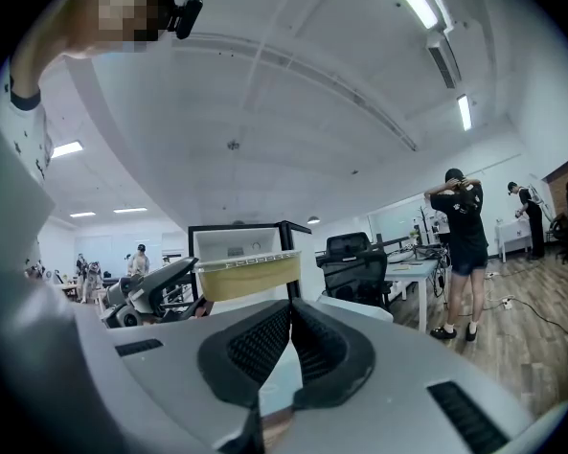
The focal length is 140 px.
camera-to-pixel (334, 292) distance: 103.2cm.
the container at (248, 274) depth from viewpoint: 16.7cm.
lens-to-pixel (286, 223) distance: 67.2cm.
